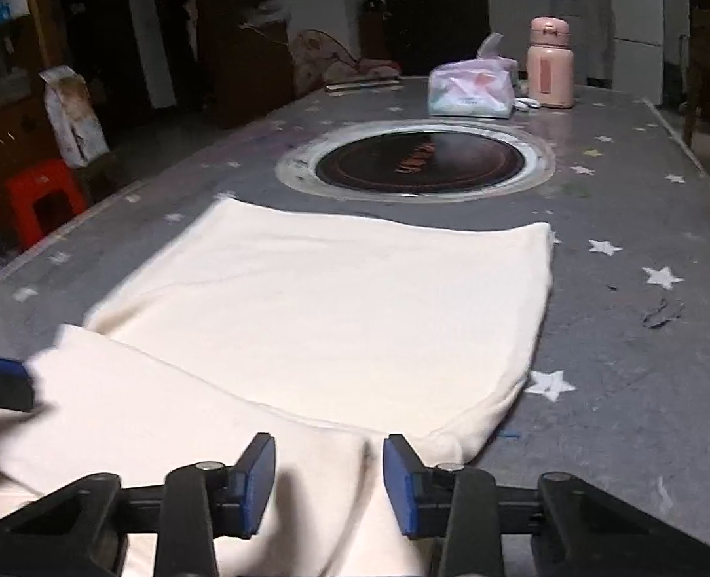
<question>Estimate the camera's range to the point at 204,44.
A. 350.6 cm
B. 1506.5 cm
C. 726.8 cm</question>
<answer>A.</answer>
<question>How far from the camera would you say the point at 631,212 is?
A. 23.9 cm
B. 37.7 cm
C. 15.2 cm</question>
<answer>B.</answer>
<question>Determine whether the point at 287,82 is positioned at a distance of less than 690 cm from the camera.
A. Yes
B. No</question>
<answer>A.</answer>
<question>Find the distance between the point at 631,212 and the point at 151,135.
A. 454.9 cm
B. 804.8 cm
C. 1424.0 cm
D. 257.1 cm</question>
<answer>A.</answer>
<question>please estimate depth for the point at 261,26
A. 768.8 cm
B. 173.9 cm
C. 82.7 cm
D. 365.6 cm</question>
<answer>D.</answer>
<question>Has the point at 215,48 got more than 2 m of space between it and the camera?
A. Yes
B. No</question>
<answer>A.</answer>
